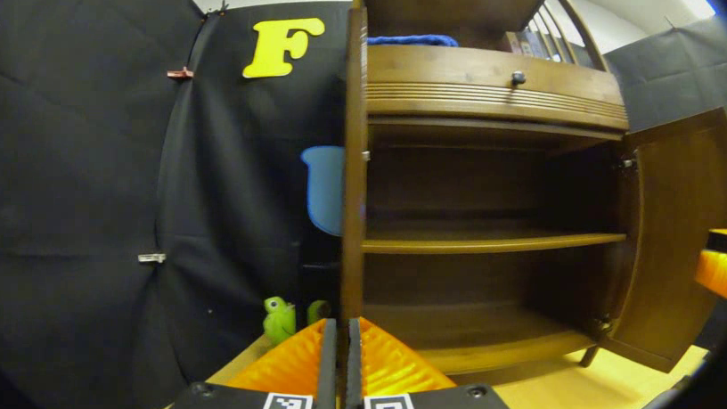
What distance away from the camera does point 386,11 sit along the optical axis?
29.06 inches

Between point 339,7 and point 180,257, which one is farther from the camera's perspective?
point 339,7

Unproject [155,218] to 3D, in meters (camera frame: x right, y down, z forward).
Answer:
(-0.660, 0.064, 0.736)

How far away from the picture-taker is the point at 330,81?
865 mm

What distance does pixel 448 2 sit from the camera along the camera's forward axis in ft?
2.162

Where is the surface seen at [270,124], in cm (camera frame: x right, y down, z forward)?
(-29.9, -29.3, 85.1)

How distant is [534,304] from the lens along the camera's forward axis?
2.394 ft

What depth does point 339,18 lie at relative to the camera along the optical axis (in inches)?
34.98

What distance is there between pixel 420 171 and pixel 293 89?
1.719ft

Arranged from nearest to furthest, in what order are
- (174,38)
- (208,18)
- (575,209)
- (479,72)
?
(479,72) → (575,209) → (174,38) → (208,18)

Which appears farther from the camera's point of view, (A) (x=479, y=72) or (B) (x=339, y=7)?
(B) (x=339, y=7)

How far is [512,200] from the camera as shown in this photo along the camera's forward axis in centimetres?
71.6

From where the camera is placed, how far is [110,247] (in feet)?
1.750

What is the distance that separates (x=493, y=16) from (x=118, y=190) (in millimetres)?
1314

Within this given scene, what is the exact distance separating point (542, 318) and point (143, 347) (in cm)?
119.0

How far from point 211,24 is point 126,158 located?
782 mm

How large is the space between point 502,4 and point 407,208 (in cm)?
81.4

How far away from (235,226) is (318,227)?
268mm

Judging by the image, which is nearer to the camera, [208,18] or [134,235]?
[134,235]

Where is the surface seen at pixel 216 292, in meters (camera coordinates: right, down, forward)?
(-0.481, 0.345, 0.824)

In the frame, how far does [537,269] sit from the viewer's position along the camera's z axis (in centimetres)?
74.7

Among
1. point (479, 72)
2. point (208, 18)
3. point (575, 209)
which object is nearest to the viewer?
point (479, 72)

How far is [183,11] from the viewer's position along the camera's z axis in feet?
2.275
